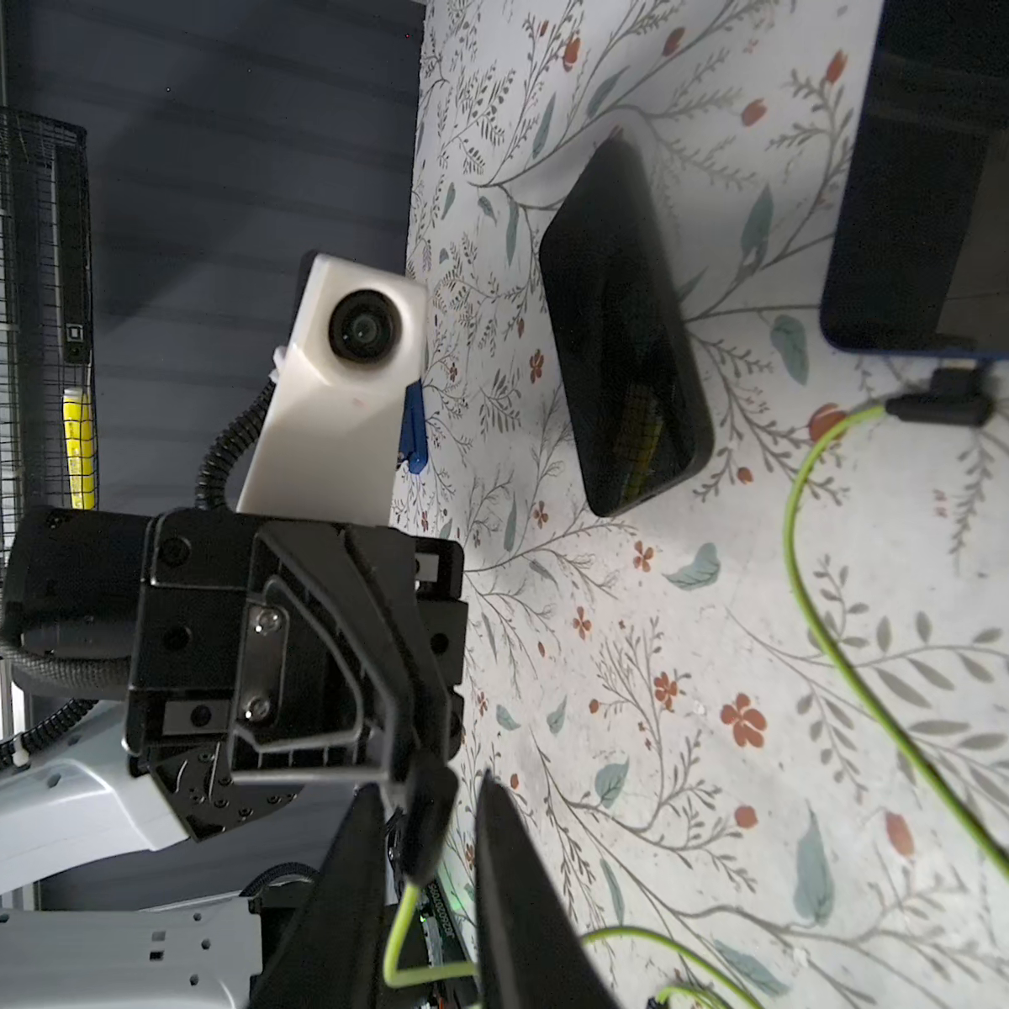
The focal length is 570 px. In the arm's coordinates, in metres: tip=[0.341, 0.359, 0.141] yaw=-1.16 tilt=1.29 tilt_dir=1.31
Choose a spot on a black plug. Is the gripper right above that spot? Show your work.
Black plug: at (426, 826)
Where the gripper would land: (439, 818)
Error right in the picture ≈ 0.001 m
Error up in the picture ≈ -0.001 m
Picture right, in the arm's axes = (cos(yaw), sin(yaw)) = (cos(-1.16), sin(-1.16)) = (0.399, -0.917)
Picture up, in the arm's axes = (-sin(yaw), cos(yaw)) = (0.917, 0.399)
Move = error right × picture right + error up × picture up = 0.001 × (0.399, -0.917) + (-0.001) × (0.917, 0.399) = (-0.001, -0.001) m
Goal = tip + move = (0.341, 0.359) + (-0.001, -0.001) = (0.340, 0.358) m
Length of the move = √((-0.001)² + (-0.001)²) = 0.001 m
Lined up (within 0.02 m)? 0.001 < 0.02, so yes
